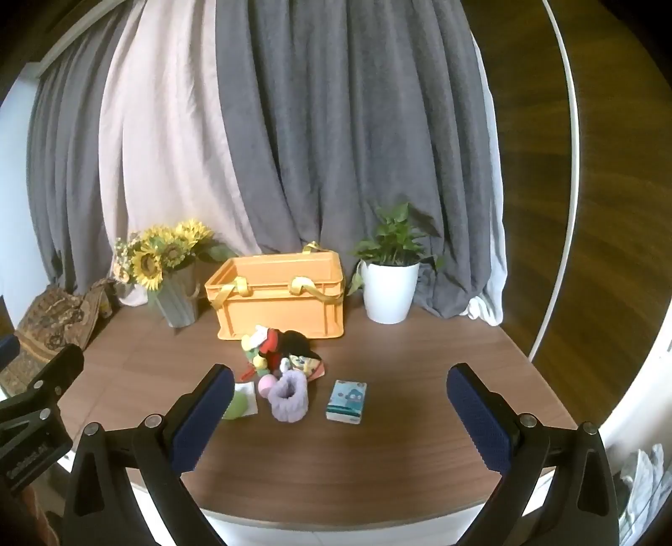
[INFO] pixel of the pink ball: 265,384
[INFO] wooden table pixel: 399,470
[INFO] sunflower vase (x, y): 179,300
[INFO] estimated depth of the point at 382,242 (millimeters): 537
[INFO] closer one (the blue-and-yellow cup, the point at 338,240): no blue-and-yellow cup in view
[INFO] small blue tissue pack (x, y): 347,400
